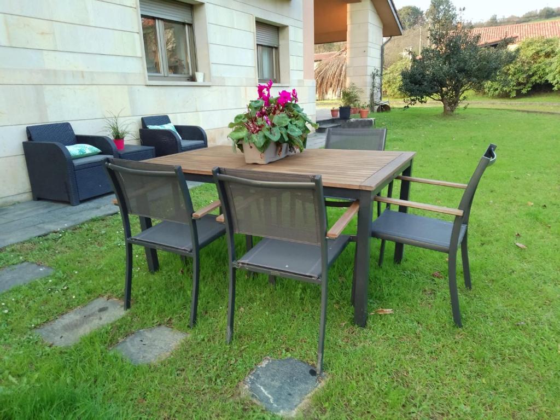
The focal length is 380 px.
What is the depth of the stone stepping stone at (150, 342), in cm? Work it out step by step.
Edge pixels: (123, 357), (185, 333)
Actual size ≈ 33.1 cm
Size in the image = √((185 - 123)² + (357 - 333)²) = 66 px
Depth = focal length × actual size / size in the image = 380 × 33.1 / 66 = 190.6 cm
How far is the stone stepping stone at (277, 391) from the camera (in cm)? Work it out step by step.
Edge pixels: (303, 361), (263, 409)
Actual size ≈ 26.1 cm
Size in the image = √((303 - 263)² + (409 - 361)²) = 62 px
Depth = focal length × actual size / size in the image = 380 × 26.1 / 62 = 160.0 cm
